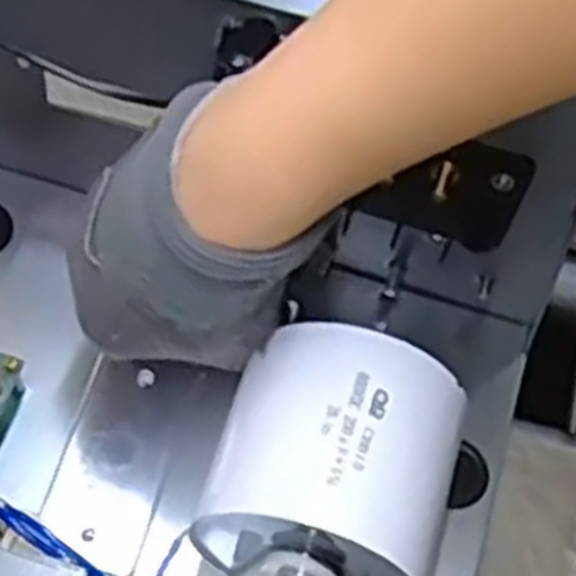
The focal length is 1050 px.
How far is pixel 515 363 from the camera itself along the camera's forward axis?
0.447m

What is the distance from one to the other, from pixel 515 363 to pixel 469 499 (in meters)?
0.071

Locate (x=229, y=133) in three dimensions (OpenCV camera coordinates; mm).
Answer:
(-16, -43, 298)

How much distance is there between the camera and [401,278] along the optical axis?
1.469ft

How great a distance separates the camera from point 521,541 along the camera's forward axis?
66.9 cm

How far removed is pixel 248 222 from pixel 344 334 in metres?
0.062

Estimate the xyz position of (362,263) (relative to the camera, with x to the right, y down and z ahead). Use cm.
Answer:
(3.1, -1.0, 45.5)

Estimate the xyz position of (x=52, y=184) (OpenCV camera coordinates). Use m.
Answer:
(-0.104, -0.045, 0.466)

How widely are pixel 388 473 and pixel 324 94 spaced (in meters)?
0.117

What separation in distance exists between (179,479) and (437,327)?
13.5 centimetres

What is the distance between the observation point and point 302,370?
33.8cm

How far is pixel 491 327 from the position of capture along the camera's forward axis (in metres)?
0.454

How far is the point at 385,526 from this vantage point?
0.316m

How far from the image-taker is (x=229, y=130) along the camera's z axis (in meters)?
0.298

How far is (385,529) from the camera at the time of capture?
31.6 centimetres

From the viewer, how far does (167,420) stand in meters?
0.411
